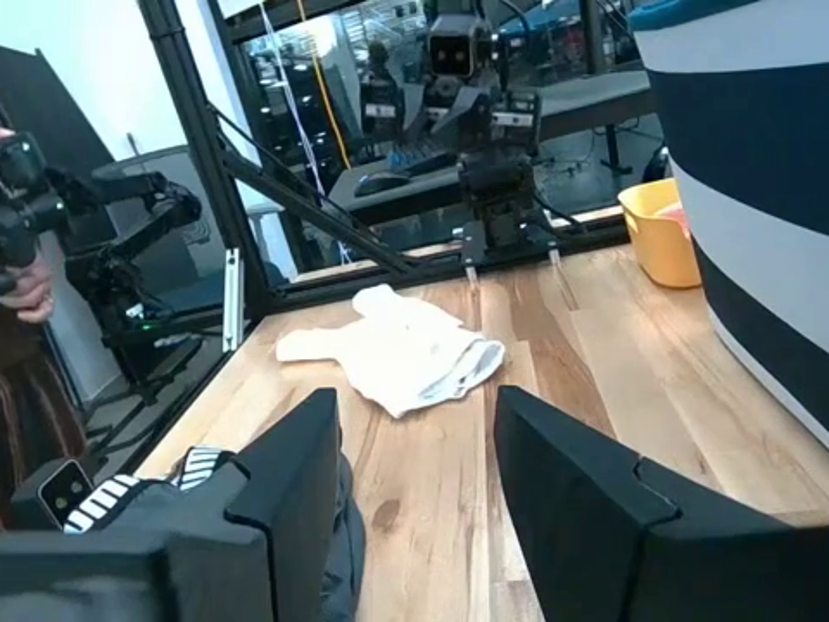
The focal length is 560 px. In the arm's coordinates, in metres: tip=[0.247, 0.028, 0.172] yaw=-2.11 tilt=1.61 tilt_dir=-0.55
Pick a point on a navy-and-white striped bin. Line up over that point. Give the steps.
Navy-and-white striped bin: pixel (781, 75)
Spot straight below the gripper: below the image
Gap right in the image ≈ 0.149 m
Gap up in the image ≈ 0.116 m
Image right, in the arm's axes = (cos(yaw), sin(yaw)) = (cos(-2.11), sin(-2.11)) = (-0.513, -0.858)
Image up, in the arm's axes = (-sin(yaw), cos(yaw)) = (0.858, -0.513)
Move = gap right × image right + gap up × image up = 0.149 × (-0.513, -0.858) + 0.116 × (0.858, -0.513) = (0.023, -0.187) m
Target = tip + move = (0.247, 0.028) + (0.023, -0.187) = (0.270, -0.159) m
Length of the move = √(0.023² + (-0.187)²) = 0.188 m
Lined up already (within 0.02 m)? 0.188 ≥ 0.02, so no
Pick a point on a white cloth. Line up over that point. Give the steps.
White cloth: pixel (413, 360)
Spot straight below the gripper: below the image
Gap right in the image ≈ -0.014 m
Gap up in the image ≈ 0.376 m
Image right, in the arm's axes = (cos(yaw), sin(yaw)) = (cos(-2.11), sin(-2.11)) = (-0.513, -0.858)
Image up, in the arm's axes = (-sin(yaw), cos(yaw)) = (0.858, -0.513)
Move = gap right × image right + gap up × image up = -0.014 × (-0.513, -0.858) + 0.376 × (0.858, -0.513) = (0.330, -0.181) m
Target = tip + move = (0.247, 0.028) + (0.330, -0.181) = (0.577, -0.153) m
Length of the move = √(0.330² + (-0.181)²) = 0.376 m
Lined up already (within 0.02 m)? 0.376 ≥ 0.02, so no
